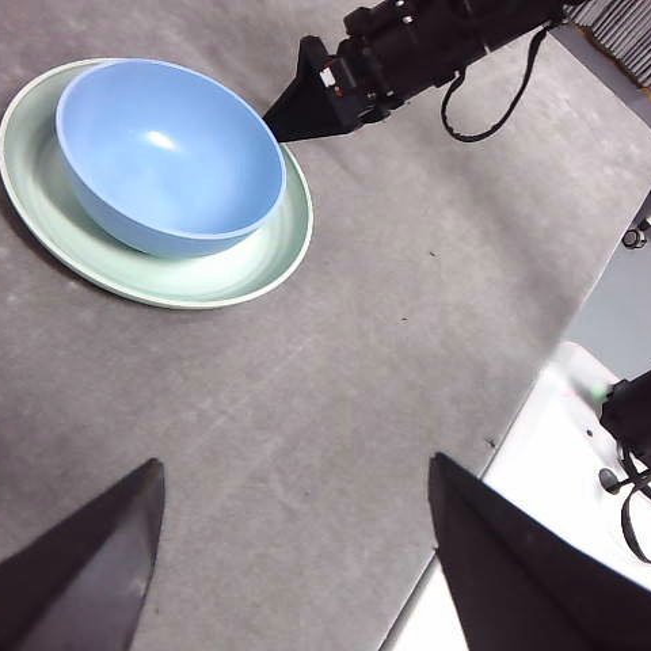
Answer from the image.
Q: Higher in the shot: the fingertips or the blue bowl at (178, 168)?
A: the blue bowl at (178, 168)
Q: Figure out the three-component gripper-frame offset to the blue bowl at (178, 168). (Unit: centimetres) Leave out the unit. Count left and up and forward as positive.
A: [8.6, 2.3, 33.9]
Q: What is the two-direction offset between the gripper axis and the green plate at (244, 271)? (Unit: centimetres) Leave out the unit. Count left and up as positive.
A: [3.7, -3.9]
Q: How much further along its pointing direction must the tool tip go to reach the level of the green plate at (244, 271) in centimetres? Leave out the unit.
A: 29.2
